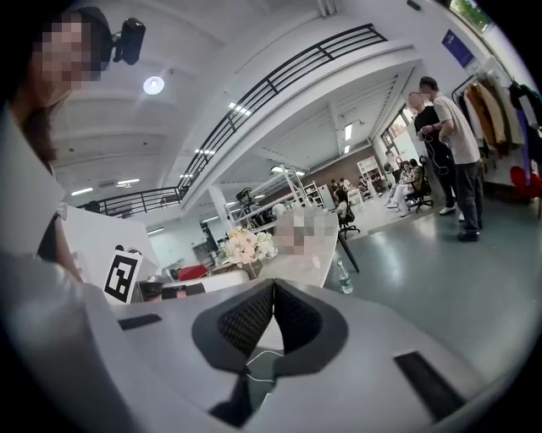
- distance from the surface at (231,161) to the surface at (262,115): 120 centimeters
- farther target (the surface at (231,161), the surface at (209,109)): the surface at (209,109)
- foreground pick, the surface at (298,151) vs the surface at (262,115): the surface at (262,115)
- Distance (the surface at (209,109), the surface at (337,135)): 439 centimeters
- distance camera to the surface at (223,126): 296 centimeters
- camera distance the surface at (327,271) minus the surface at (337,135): -310 centimeters
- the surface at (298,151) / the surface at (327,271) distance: 464 centimeters
